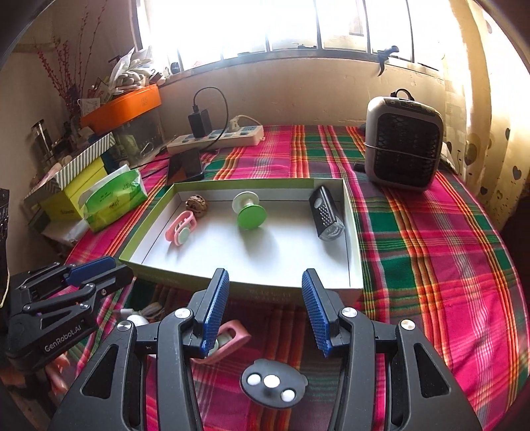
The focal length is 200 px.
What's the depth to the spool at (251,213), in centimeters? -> 22.5 cm
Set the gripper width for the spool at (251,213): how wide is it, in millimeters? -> 28 mm
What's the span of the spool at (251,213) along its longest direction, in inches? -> 1.8 in
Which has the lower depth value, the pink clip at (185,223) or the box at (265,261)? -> The box
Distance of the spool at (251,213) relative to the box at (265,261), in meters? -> 0.056 m
